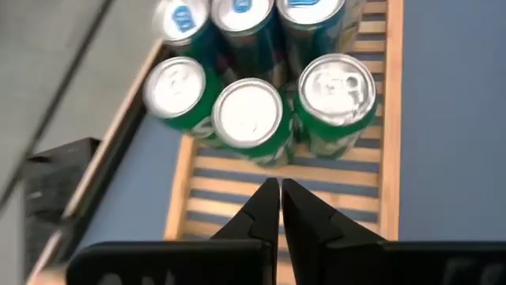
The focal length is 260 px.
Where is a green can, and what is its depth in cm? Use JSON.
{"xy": [183, 87], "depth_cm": 21.9}
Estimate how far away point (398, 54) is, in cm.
29.2
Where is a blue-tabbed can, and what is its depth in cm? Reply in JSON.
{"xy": [245, 18], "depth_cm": 20.0}
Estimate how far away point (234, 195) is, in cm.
31.4
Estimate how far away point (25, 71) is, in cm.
170.7
